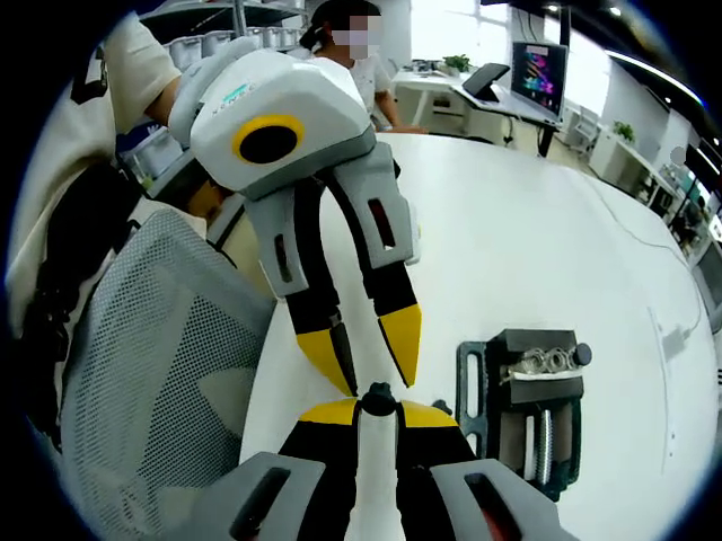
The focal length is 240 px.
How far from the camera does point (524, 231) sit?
287 millimetres

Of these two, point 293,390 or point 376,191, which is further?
point 293,390

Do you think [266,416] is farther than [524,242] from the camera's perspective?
No

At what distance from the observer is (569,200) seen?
13.47 inches

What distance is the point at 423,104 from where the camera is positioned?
148.0 cm

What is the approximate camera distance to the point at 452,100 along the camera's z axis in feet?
8.894

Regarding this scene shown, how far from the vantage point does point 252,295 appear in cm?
22.6

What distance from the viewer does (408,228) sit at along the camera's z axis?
4.38 inches

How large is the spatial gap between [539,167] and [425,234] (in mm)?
417

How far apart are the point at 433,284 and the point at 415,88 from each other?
1.892 meters

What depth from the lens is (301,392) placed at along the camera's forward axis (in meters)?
0.189

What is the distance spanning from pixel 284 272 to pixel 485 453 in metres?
0.199

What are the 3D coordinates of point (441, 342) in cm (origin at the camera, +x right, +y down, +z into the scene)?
(6.3, 5.1, 20.9)

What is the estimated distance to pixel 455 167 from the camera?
388 mm

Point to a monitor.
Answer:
[538,70]

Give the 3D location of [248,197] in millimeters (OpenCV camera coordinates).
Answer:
(-68, -48, 112)

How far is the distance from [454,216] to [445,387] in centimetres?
22.2
